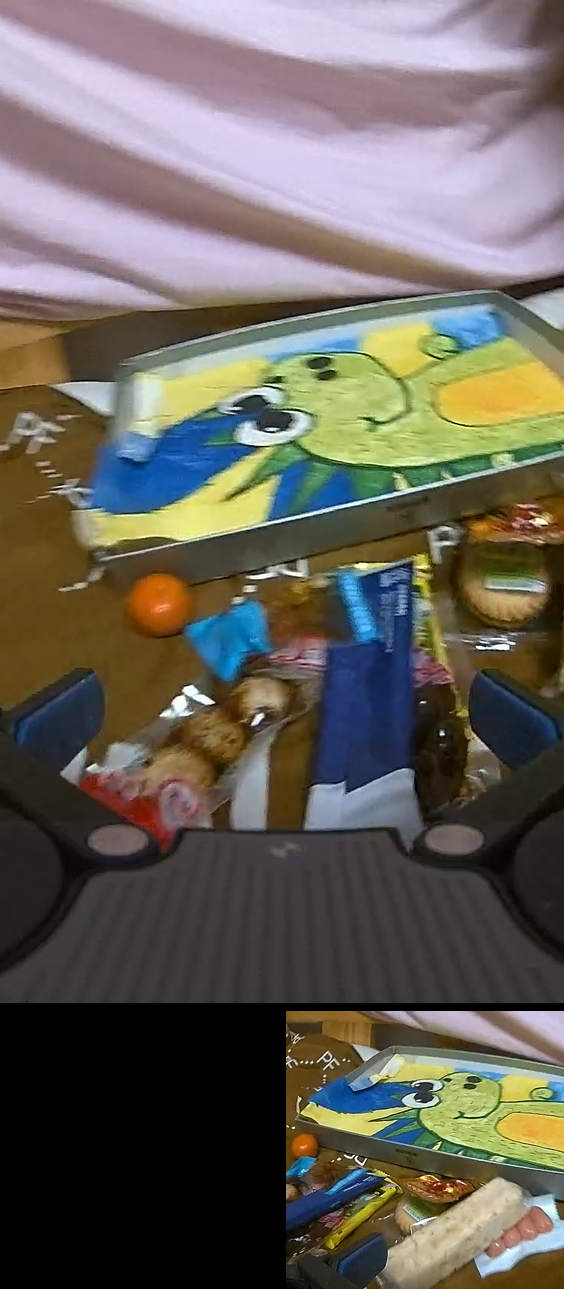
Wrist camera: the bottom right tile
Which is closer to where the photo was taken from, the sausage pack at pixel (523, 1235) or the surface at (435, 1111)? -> The sausage pack at pixel (523, 1235).
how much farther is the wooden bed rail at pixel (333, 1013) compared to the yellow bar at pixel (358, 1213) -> 29.8cm.
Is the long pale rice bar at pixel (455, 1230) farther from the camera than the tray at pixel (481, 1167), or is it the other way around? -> The tray.
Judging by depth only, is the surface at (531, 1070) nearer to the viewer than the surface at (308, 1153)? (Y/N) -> N.
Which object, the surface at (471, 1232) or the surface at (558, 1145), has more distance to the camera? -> The surface at (558, 1145).
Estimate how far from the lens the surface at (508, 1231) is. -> 24.8cm.
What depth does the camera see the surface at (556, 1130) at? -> 36.0cm.
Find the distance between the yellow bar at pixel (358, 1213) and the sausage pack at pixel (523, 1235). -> 14.3cm.
